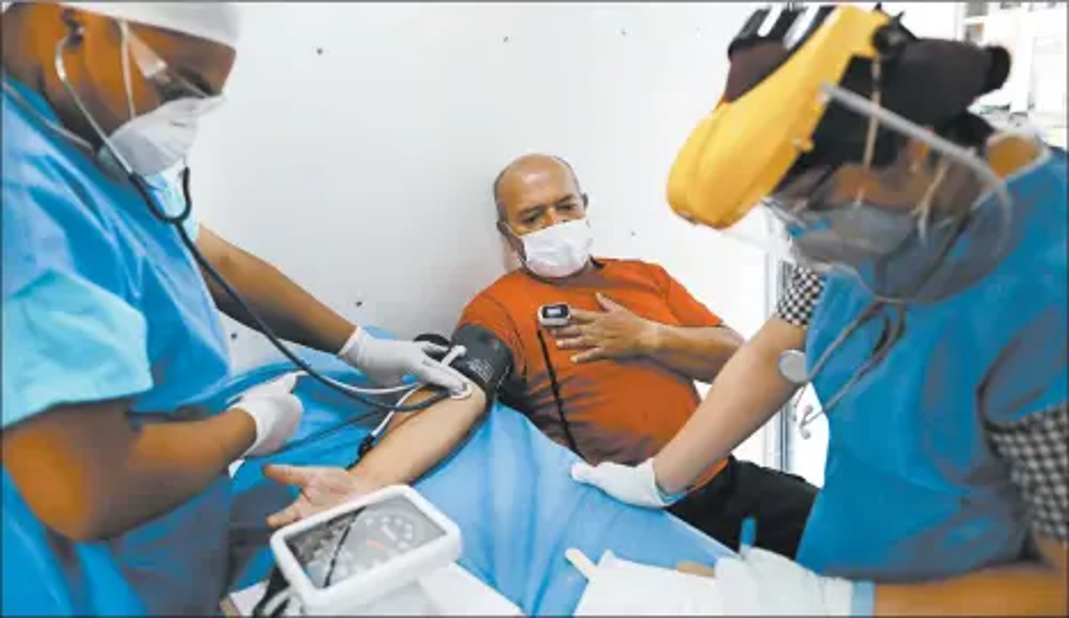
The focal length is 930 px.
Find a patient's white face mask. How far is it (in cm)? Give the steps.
Location: (557, 248)
Edge pixels: (525, 259), (591, 239)
Size in the image = sqrt((591 - 525)^2 + (259 - 239)^2) = 69 px
True size ≈ 12.9 cm
Depth = focal length * true size / size in the image = 930 * 12.9 / 69 = 173.9 cm
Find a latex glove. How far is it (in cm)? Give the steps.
Location: (399, 360)
Edge pixels: (342, 349), (463, 378)
Size in the image = sqrt((463 - 342)^2 + (378 - 349)^2) = 124 px
True size ≈ 20.2 cm
Depth = focal length * true size / size in the image = 930 * 20.2 / 124 = 151.5 cm
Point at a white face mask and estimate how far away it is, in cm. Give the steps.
Location: (156, 124)
Edge pixels: (127, 24), (156, 172)
Size in the image = sqrt((156 - 127)^2 + (172 - 24)^2) = 151 px
True size ≈ 16.9 cm
Depth = focal length * true size / size in the image = 930 * 16.9 / 151 = 104.1 cm
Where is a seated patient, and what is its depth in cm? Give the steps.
Location: (584, 367)
Edge pixels: (461, 317), (813, 490)
Size in the image = sqrt((813 - 461)^2 + (490 - 317)^2) = 392 px
True size ≈ 71.8 cm
Depth = focal length * true size / size in the image = 930 * 71.8 / 392 = 170.3 cm
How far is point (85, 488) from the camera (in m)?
0.937
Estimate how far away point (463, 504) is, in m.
1.284
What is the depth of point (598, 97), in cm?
184.3
